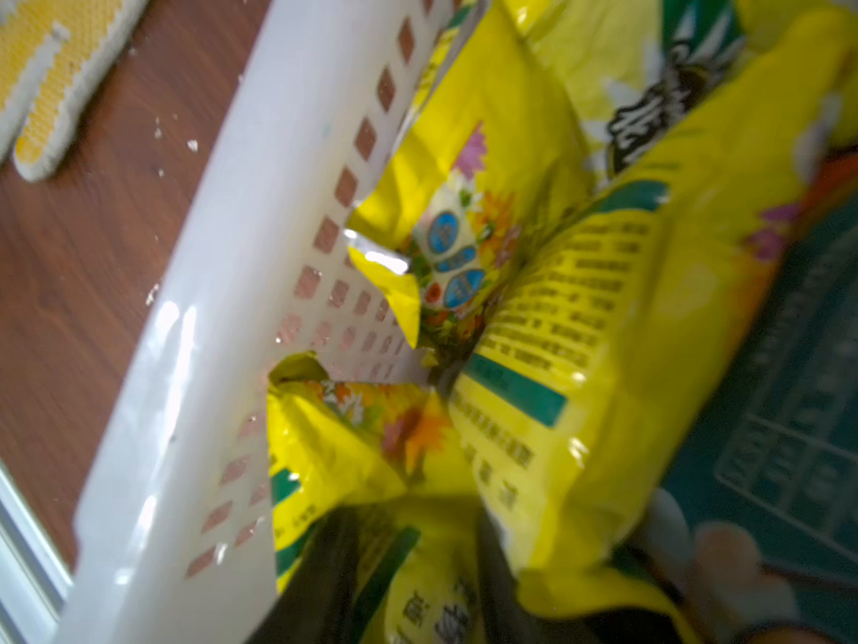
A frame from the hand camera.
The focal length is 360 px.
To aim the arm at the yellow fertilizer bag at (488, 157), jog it 1.7 centimetres right and 8.2 centimetres up.
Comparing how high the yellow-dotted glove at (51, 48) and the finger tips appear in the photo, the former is higher.
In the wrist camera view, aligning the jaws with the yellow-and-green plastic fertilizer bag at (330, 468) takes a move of 1.7 centimetres left and 3.5 centimetres up.
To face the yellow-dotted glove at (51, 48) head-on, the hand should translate 17.2 centimetres left and 12.1 centimetres up.
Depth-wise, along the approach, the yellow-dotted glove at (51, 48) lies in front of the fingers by 14.7 centimetres.
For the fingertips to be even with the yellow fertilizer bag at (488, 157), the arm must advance 3.2 centimetres.
